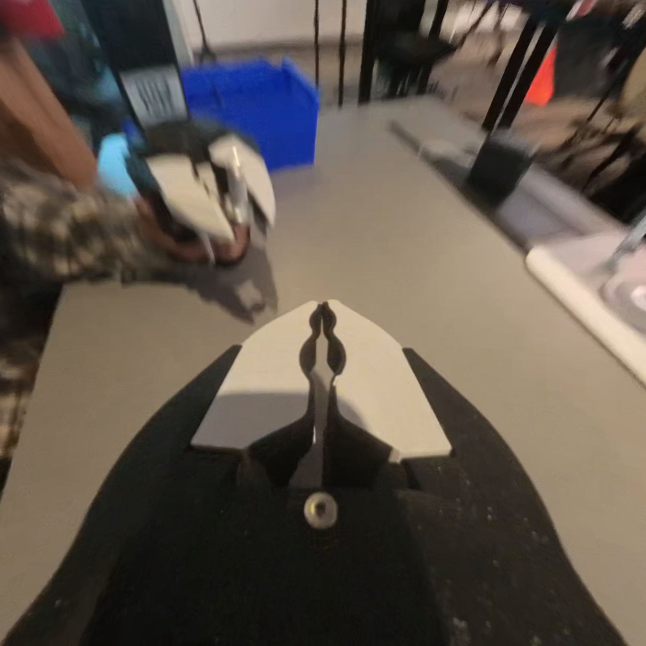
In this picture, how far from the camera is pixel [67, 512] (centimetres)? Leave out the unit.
20.6

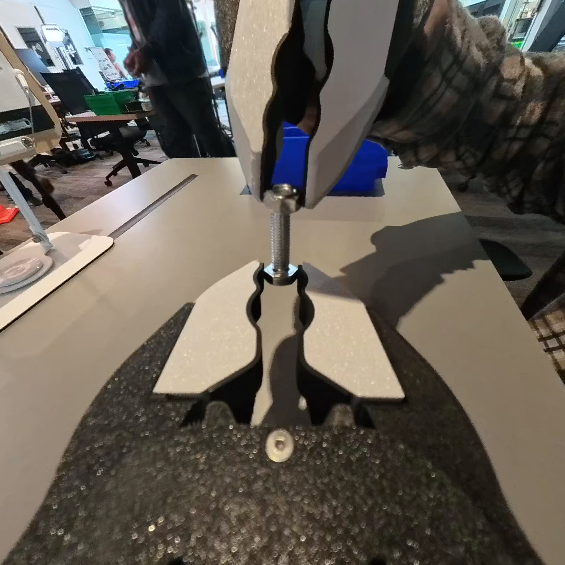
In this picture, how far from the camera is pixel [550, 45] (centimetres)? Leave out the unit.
142.0

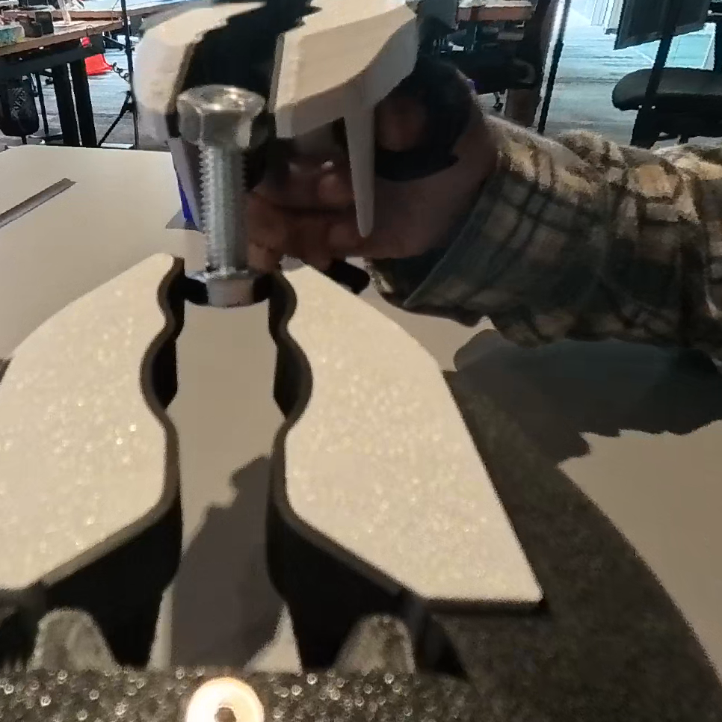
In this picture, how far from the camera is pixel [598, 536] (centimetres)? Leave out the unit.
8.0

